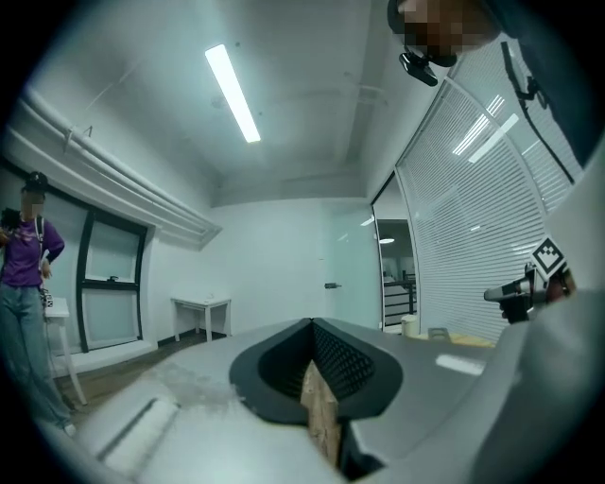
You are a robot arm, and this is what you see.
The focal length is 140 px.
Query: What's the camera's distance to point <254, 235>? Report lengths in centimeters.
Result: 231.2 cm
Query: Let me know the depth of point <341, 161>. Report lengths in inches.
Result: 100.3 in
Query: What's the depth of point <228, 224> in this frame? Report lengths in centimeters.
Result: 241.7 cm
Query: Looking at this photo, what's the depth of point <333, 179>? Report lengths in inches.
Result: 102.0 in
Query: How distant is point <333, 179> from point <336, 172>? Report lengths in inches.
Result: 6.9 in
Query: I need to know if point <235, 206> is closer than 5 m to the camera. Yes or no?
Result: Yes
